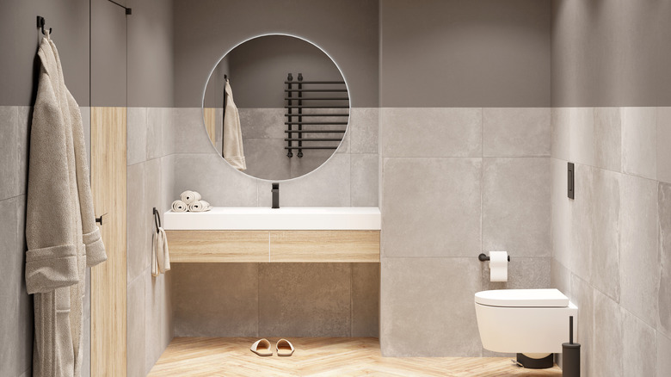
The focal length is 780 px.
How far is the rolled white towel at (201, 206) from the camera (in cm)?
485.5
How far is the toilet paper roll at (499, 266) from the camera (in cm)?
460.9
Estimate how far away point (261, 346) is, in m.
4.887
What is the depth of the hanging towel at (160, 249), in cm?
452.0
